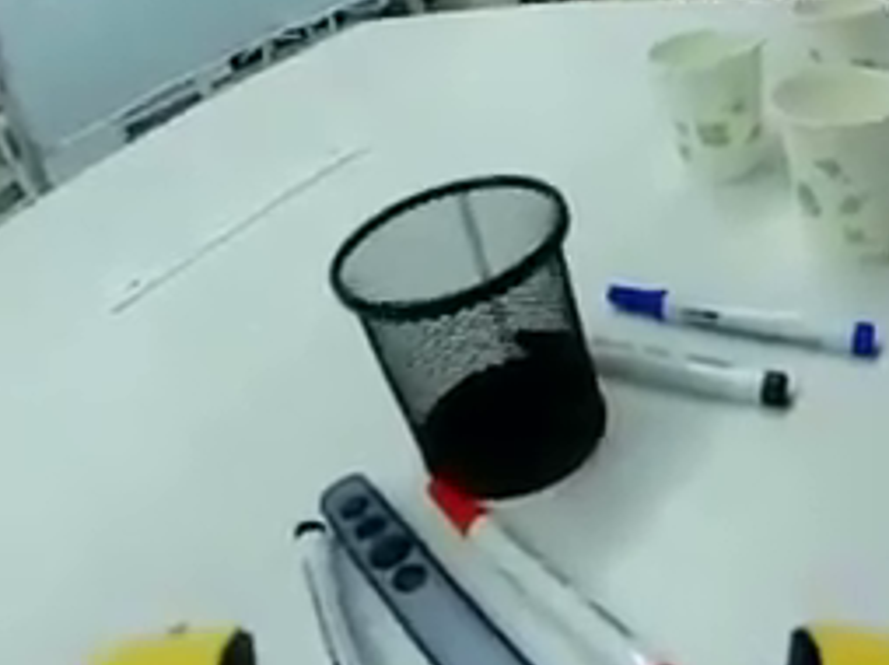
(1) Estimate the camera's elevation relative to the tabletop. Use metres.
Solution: 0.214
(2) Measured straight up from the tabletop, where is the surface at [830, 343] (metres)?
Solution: 0.000
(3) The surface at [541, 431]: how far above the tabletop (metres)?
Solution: 0.028
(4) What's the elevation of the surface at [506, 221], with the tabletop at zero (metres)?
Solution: 0.084
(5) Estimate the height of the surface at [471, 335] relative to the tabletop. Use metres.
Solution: 0.081
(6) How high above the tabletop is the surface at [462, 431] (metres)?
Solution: 0.039
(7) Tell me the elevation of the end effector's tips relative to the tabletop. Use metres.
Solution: 0.109
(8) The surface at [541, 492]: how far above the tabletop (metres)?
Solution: 0.000
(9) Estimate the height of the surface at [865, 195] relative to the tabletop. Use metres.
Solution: 0.043
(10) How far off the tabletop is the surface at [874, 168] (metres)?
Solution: 0.057
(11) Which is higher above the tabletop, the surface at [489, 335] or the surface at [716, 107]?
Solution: surface at [489, 335]
